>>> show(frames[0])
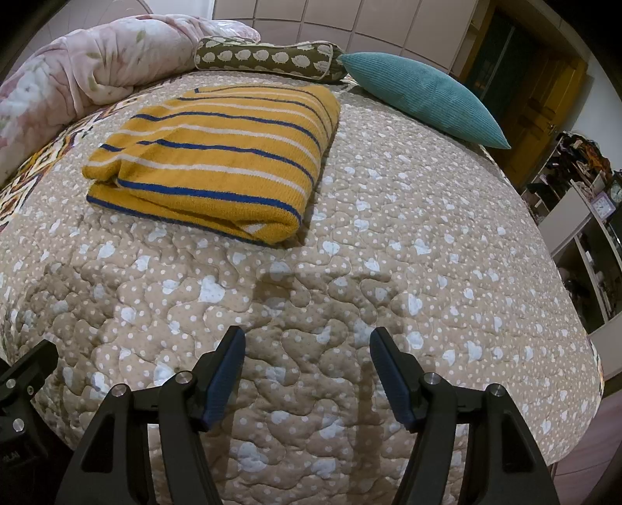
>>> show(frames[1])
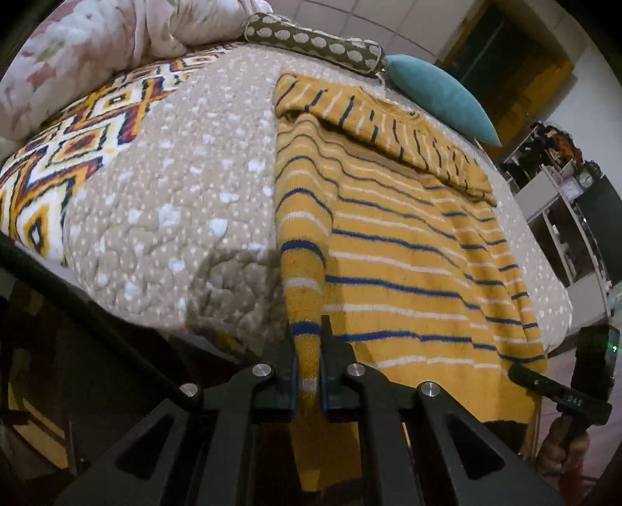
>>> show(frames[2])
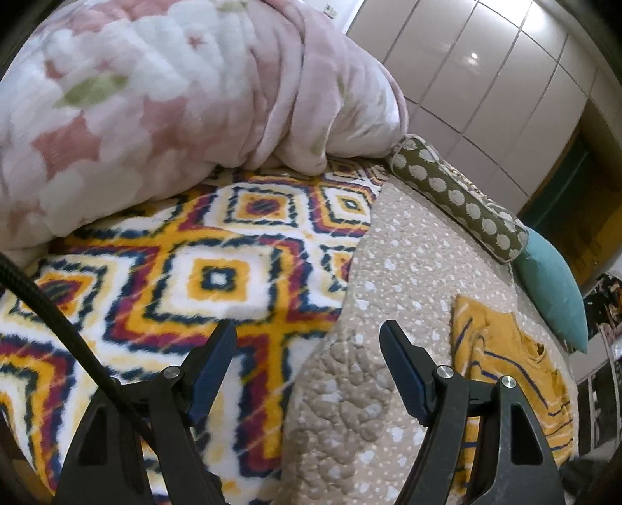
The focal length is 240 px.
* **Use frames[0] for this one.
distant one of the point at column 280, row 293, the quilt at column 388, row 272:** the quilt at column 388, row 272
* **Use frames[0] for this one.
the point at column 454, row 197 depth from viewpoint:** 25 cm
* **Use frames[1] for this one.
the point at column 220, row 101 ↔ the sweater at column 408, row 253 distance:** 29 cm
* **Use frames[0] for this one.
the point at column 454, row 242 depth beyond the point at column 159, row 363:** 10 cm
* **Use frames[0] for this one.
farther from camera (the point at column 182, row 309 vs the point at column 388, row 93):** the point at column 388, row 93
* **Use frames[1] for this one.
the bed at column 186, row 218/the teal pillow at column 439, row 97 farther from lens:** the teal pillow
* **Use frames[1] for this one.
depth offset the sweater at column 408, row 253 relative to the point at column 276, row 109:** -7 cm
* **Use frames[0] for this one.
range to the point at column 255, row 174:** 13 cm
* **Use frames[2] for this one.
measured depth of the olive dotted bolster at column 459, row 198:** 44 cm
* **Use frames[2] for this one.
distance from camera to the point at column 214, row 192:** 25 cm
